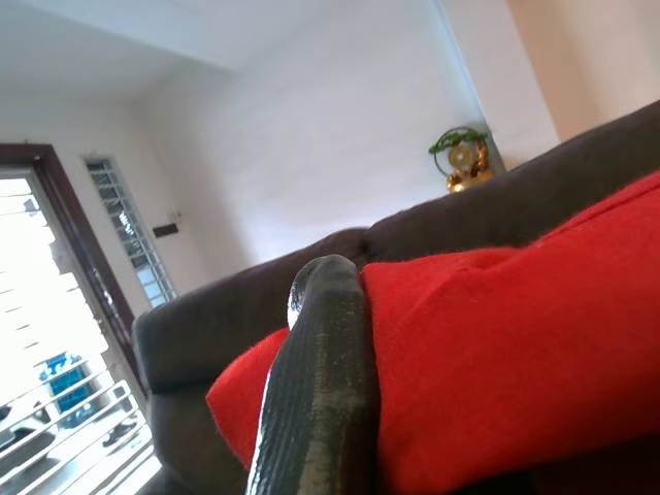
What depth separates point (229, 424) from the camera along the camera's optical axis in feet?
0.26

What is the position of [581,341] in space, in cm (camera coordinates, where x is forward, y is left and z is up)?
(6.6, -4.0, -1.5)

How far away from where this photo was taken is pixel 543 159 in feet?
2.33

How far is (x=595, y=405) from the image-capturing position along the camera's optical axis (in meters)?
0.07

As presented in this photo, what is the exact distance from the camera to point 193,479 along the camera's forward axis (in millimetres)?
881

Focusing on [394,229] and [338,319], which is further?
[394,229]

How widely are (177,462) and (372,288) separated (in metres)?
1.02

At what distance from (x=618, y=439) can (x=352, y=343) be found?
1.88 inches

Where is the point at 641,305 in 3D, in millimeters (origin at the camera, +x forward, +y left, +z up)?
(66, -50, -10)

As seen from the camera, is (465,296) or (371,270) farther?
(371,270)

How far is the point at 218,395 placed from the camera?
83mm

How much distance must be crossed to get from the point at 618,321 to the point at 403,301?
3.5 cm

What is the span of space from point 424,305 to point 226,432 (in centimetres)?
4.7

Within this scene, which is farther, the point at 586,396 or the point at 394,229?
the point at 394,229

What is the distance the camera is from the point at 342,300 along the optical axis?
66 mm

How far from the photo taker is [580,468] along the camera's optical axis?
0.07m

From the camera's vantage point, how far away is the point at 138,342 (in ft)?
3.29
